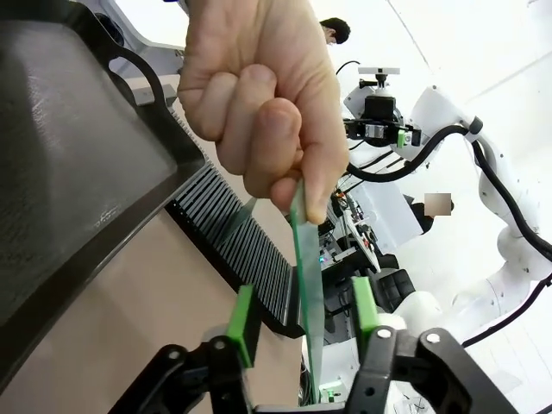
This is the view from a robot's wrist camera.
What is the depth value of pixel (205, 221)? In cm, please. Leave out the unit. 47
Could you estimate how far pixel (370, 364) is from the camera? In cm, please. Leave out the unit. 9
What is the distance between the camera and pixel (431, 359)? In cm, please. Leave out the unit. 9
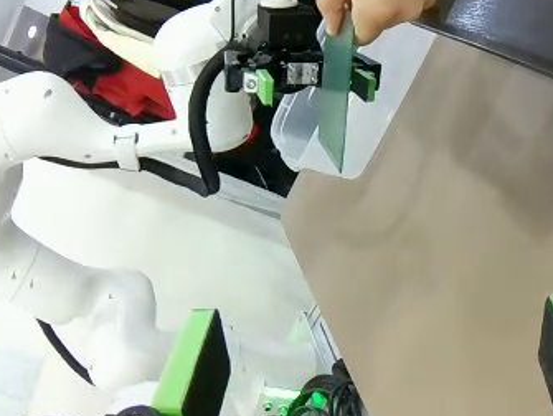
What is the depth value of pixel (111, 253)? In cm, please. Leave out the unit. 204
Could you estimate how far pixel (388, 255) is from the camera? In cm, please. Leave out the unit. 71
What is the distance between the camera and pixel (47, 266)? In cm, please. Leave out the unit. 89
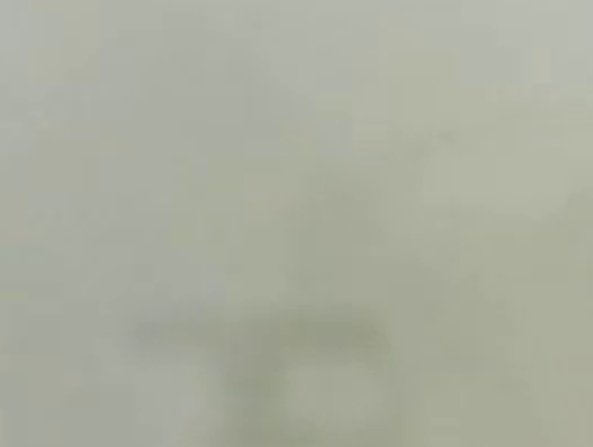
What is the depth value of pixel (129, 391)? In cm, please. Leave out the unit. 26
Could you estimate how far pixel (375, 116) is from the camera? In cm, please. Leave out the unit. 29
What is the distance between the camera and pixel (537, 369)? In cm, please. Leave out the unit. 27
